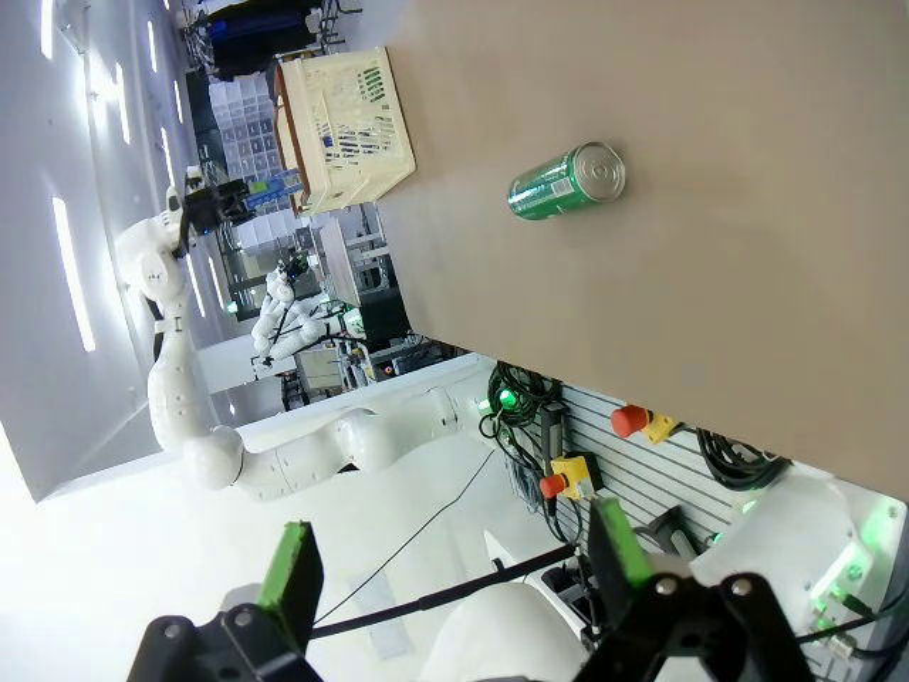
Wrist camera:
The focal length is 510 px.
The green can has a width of 4.7 cm.
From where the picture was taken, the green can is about 40.1 cm away.
